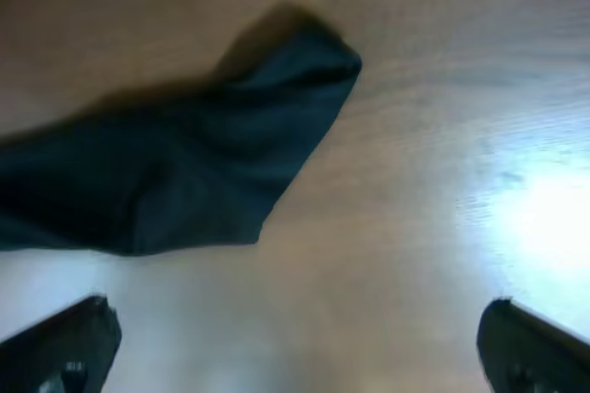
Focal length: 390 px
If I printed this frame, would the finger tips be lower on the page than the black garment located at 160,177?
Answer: Yes.
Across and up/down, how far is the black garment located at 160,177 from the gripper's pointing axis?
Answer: You'd move 8.7cm to the left and 3.3cm down.
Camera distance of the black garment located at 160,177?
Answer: It's 24.6cm away.
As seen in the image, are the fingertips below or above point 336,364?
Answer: The fingertips appear above point 336,364 in the image.
